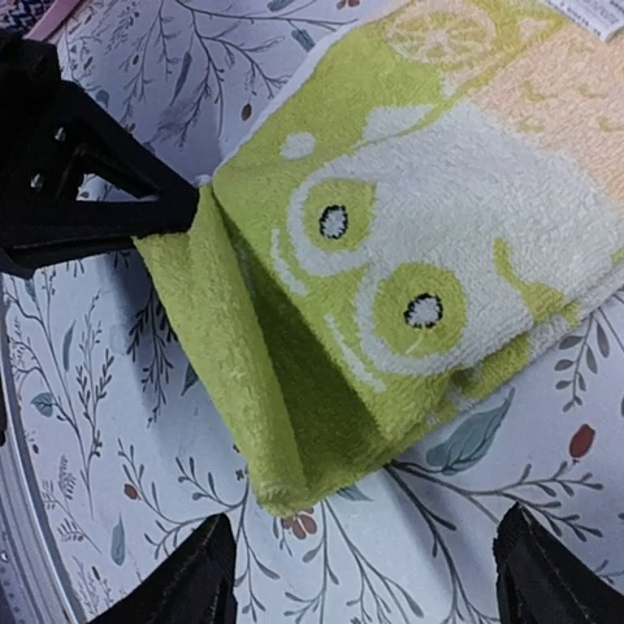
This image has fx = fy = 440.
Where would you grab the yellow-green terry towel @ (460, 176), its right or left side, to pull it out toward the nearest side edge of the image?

right

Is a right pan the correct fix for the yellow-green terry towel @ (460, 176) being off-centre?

yes

